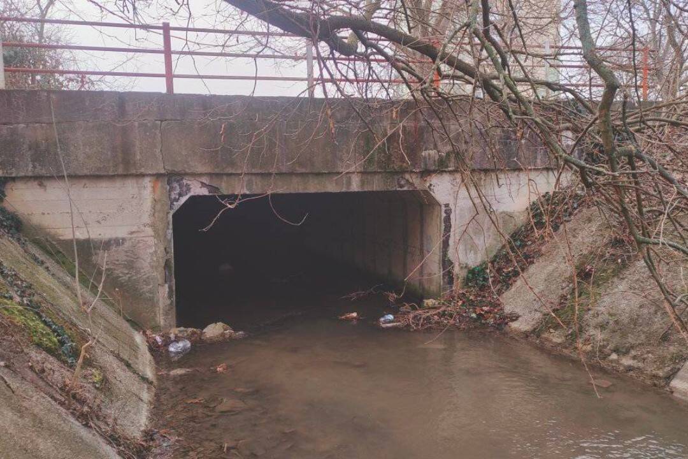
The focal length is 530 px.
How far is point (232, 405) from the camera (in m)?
5.44
